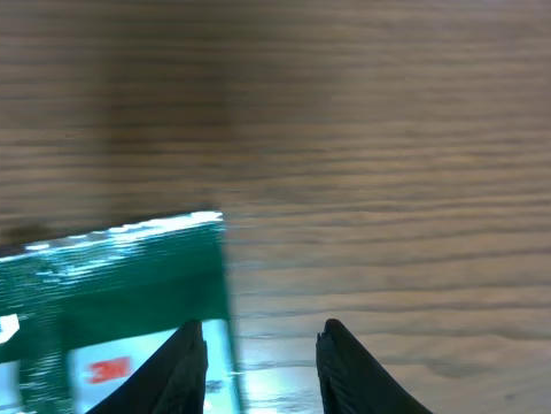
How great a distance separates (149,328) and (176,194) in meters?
0.056

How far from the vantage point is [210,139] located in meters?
0.161

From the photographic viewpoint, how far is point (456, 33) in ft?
0.606

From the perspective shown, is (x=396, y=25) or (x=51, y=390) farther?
(x=396, y=25)

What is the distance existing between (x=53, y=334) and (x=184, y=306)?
51mm

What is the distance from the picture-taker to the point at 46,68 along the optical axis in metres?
0.145

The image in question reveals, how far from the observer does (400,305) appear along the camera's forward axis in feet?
0.612

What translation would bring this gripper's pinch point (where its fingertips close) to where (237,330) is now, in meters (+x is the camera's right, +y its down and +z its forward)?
(-0.013, 0.022, 0.073)

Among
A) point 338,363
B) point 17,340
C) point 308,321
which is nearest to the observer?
point 338,363

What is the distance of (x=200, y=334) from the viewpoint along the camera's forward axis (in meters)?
0.087

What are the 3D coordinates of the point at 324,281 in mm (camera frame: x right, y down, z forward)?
(23, 35, 177)

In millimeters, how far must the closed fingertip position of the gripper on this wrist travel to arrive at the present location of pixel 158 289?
69

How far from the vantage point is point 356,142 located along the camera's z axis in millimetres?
176

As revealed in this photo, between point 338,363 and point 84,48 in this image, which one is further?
point 84,48

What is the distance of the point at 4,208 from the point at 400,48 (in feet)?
0.614

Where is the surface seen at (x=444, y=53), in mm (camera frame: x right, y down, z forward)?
(82, -75, 184)

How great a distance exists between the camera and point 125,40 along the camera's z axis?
0.151 meters

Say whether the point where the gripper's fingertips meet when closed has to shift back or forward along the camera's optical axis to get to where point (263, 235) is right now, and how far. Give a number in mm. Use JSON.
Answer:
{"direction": "forward", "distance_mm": 74}

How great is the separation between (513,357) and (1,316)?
245 millimetres

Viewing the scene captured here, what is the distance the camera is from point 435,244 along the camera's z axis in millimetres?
189

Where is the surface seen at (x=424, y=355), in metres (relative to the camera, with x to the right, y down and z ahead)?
(0.075, 0.076, 0.191)

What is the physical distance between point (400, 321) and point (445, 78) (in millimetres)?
121

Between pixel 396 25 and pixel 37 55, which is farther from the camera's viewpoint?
pixel 396 25

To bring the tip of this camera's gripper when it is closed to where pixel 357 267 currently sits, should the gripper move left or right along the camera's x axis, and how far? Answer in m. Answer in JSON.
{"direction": "right", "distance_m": 0.044}

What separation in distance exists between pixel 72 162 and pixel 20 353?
0.077 meters

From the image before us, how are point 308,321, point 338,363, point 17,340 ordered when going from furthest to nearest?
1. point 308,321
2. point 17,340
3. point 338,363

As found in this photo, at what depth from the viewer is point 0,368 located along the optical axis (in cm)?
13.7
